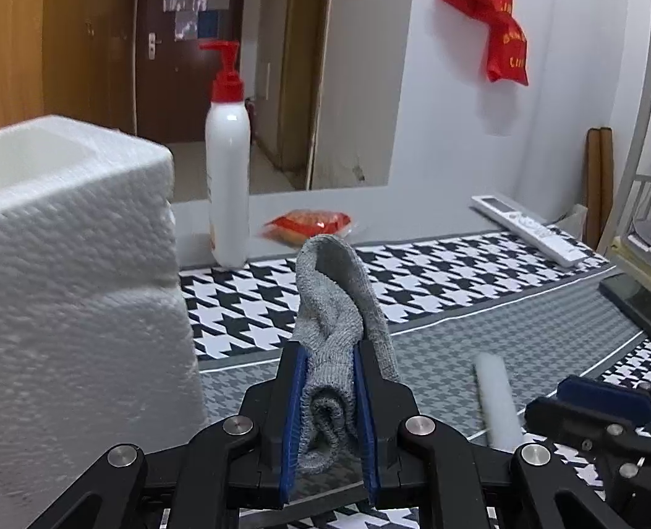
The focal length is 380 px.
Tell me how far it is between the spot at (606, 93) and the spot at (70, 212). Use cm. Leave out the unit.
252.5
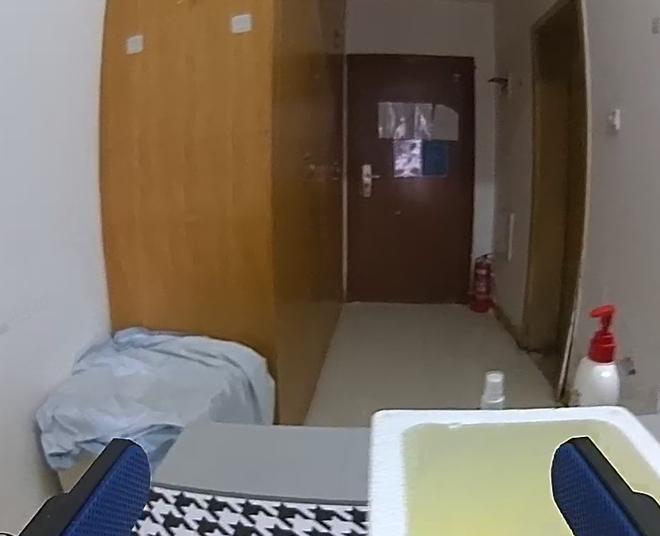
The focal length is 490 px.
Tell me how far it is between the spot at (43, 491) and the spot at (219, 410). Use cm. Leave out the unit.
59.2
